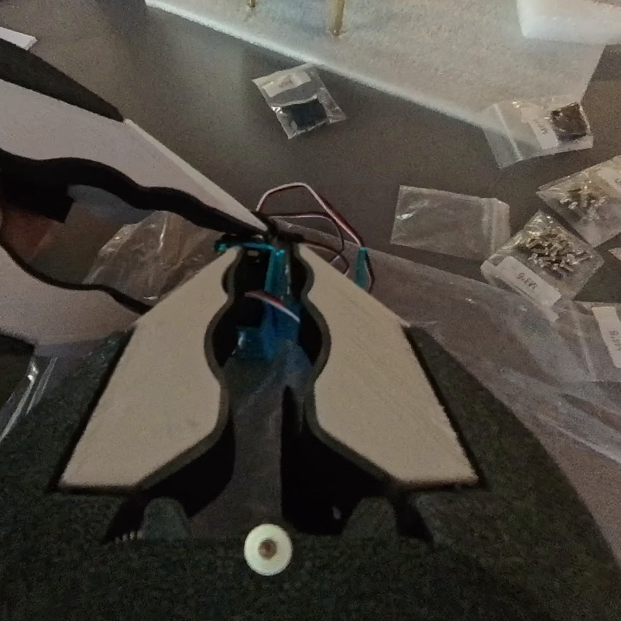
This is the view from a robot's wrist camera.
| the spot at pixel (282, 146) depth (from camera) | 24.3 centimeters |
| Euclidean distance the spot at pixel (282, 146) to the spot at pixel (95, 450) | 21.8 centimeters |
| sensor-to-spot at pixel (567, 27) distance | 26.9 centimeters |
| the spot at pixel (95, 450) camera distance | 6.6 centimeters |
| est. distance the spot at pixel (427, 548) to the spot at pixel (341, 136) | 23.8 centimeters |
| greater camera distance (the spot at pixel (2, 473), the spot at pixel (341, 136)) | the spot at pixel (341, 136) |
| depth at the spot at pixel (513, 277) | 21.3 centimeters |
